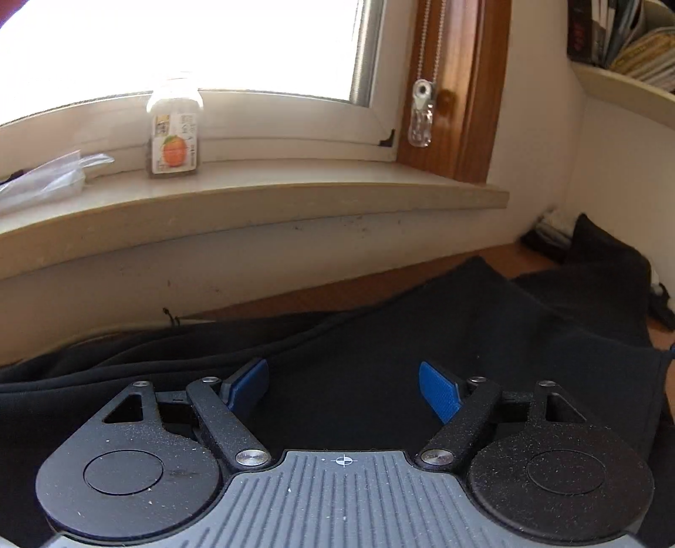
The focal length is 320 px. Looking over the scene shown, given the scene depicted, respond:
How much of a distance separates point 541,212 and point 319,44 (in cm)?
60.4

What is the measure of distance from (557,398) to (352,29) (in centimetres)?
44.1

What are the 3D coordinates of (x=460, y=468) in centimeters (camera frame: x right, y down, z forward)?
(2.5, 4.0, 5.6)

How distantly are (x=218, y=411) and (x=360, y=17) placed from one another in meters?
0.451

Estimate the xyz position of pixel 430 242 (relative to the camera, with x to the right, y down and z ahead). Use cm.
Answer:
(11.3, -5.7, 40.4)

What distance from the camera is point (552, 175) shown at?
591mm

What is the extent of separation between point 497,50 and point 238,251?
0.400 m

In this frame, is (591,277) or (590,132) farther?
(590,132)

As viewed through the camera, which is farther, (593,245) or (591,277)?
(593,245)

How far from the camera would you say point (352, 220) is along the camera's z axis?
0.307m

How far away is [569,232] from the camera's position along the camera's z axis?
55.2cm

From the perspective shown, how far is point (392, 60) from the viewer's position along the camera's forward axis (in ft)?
1.111

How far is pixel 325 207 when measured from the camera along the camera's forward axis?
0.755 feet

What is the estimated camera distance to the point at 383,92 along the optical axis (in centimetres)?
36.0

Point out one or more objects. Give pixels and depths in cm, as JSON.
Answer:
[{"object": "windowsill", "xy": [262, 202], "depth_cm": 19.7}]

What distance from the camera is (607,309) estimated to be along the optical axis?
35.2 centimetres

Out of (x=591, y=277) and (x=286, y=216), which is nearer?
(x=286, y=216)

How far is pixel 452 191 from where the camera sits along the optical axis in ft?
1.056
